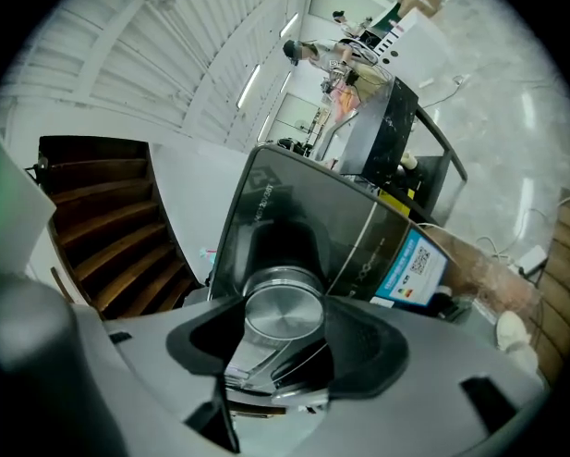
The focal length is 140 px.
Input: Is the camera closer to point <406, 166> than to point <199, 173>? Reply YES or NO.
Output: YES
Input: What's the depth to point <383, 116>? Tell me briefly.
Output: Approximately 0.37 m.
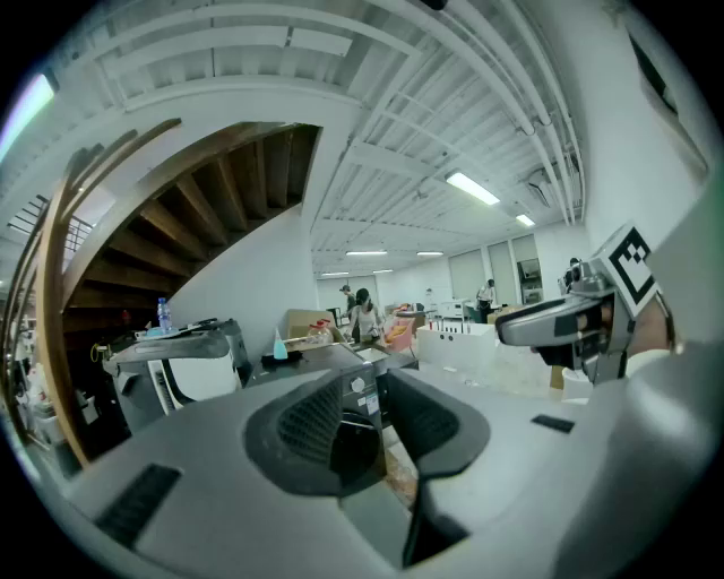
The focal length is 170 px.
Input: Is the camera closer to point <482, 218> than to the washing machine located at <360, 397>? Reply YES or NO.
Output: NO
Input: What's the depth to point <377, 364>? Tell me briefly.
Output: Approximately 1.44 m.
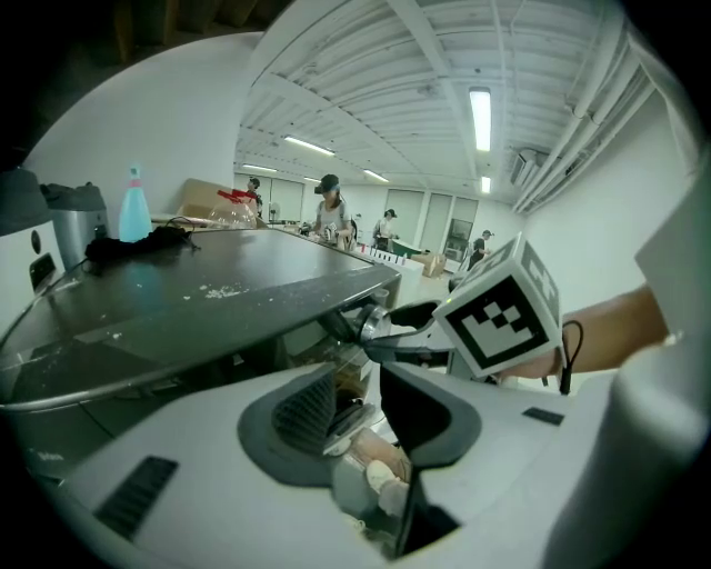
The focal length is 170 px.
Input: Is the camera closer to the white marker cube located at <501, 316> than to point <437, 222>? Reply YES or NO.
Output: YES
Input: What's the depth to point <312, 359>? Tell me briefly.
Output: Approximately 0.15 m.
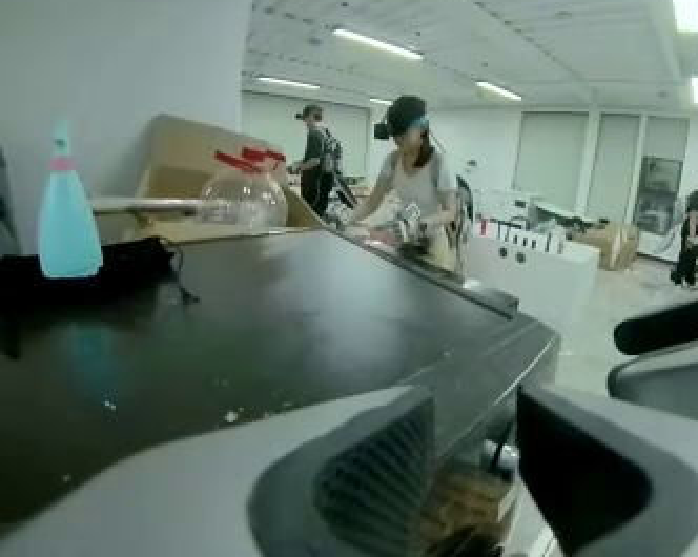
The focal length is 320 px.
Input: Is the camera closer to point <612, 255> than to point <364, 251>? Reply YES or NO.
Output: NO
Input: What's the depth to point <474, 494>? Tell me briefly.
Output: Approximately 0.21 m.
